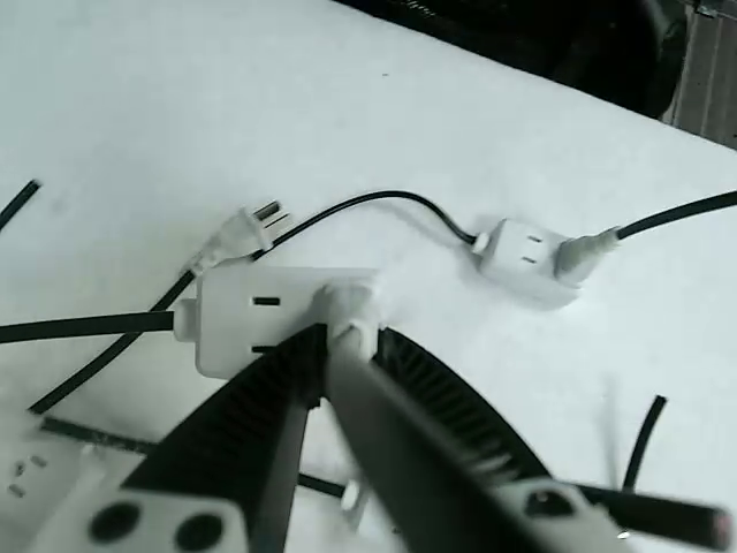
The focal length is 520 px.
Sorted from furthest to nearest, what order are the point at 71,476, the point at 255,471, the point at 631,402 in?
the point at 631,402
the point at 71,476
the point at 255,471

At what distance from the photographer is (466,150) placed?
30.1cm

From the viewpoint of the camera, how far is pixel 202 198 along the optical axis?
0.896ft

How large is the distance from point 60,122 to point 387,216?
0.184 m

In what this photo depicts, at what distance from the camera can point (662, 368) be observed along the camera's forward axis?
0.263 m

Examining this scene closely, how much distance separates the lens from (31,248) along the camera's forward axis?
254 mm

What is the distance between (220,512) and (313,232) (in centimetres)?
20.7

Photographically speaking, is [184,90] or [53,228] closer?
[53,228]

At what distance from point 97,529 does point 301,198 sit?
222 mm

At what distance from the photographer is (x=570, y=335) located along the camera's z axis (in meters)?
0.264

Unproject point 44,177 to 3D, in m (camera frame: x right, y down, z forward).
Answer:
(-0.173, -0.051, 0.269)

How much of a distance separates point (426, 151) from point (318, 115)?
66 mm

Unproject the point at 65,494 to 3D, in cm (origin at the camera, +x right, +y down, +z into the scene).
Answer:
(-13.1, 9.1, 21.6)

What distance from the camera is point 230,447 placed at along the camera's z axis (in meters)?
0.091

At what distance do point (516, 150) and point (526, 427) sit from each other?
0.517 ft

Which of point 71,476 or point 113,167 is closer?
point 71,476

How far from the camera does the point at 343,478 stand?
22.9cm

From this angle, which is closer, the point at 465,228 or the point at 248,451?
the point at 248,451

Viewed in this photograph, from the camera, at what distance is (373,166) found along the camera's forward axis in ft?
0.955

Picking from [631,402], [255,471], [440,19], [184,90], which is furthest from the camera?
[440,19]

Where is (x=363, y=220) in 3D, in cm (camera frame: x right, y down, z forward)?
(-0.9, -3.0, 27.8)

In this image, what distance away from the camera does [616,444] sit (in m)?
0.247

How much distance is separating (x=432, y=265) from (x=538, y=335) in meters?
0.064
